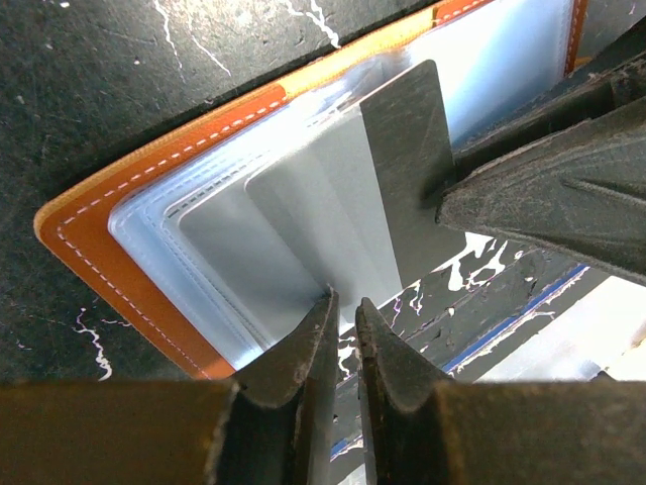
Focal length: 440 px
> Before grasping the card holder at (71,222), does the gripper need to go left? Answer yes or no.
yes
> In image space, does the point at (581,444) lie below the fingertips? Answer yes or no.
yes
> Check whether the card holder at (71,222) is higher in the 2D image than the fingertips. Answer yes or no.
yes
